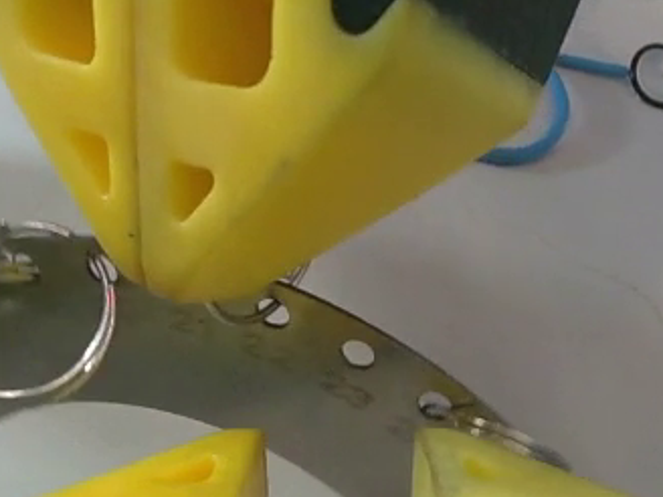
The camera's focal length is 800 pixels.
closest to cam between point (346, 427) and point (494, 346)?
point (346, 427)

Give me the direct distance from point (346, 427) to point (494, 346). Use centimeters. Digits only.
24.4

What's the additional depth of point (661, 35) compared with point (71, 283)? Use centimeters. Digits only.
49.8

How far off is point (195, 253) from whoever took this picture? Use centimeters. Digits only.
7.1

